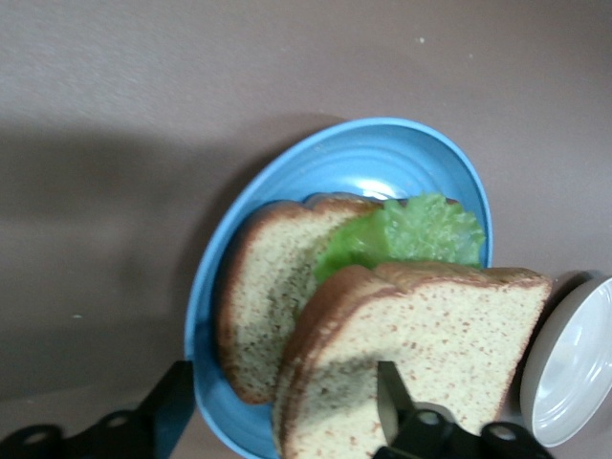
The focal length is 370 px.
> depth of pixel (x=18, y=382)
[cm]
15.0cm.
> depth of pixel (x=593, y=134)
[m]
0.332m.
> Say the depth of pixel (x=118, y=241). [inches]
6.2in.
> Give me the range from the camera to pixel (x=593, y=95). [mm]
315mm.
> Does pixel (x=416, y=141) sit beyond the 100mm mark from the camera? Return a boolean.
True
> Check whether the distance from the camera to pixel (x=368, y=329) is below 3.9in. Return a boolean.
False
